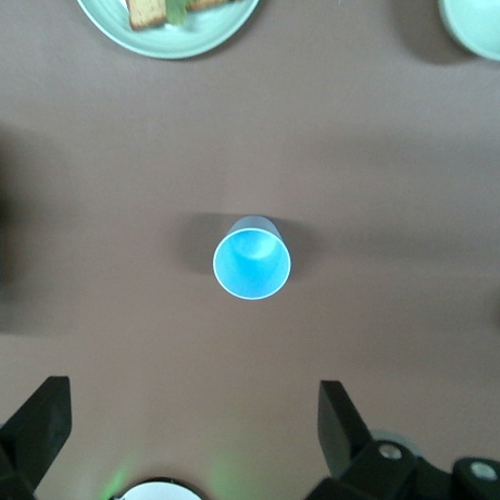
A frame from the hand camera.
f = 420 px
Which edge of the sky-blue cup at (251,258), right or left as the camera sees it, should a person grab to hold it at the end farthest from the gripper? Right.
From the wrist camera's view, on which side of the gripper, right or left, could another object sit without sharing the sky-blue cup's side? Left.
